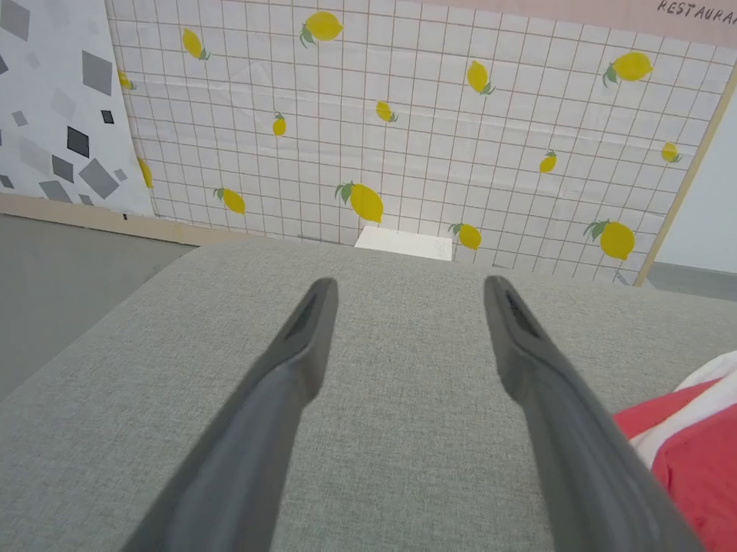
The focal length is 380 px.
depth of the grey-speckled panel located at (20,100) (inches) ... 36
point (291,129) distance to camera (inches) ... 33
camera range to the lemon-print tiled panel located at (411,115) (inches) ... 30
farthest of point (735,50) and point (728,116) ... point (728,116)
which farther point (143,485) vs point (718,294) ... point (718,294)
